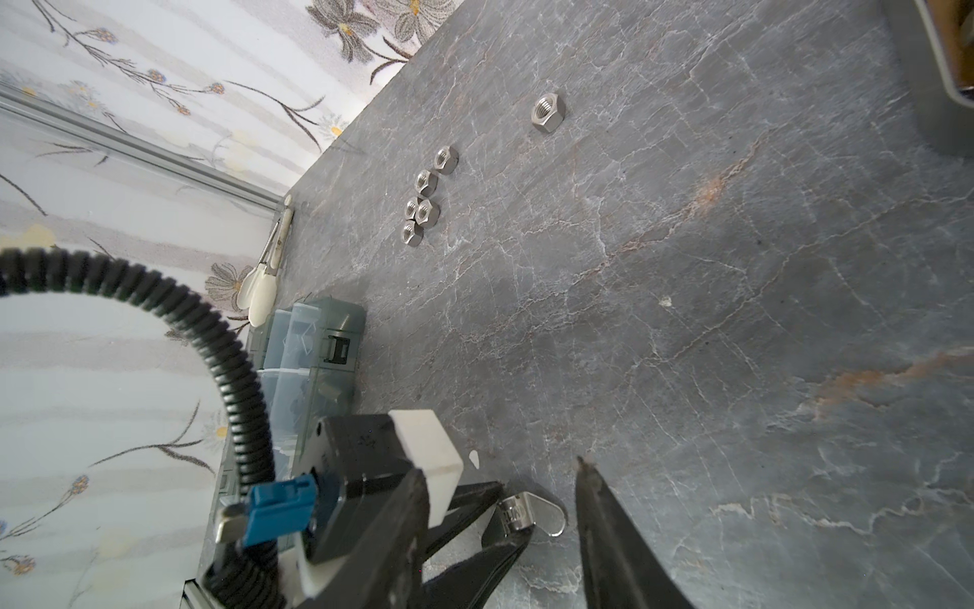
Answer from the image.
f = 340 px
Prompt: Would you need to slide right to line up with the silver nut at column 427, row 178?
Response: No.

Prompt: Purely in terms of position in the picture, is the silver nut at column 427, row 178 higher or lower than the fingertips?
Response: Higher.

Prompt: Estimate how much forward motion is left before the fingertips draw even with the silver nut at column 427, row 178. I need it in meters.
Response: 0.308

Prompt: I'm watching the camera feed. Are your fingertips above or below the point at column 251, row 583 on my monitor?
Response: Above.

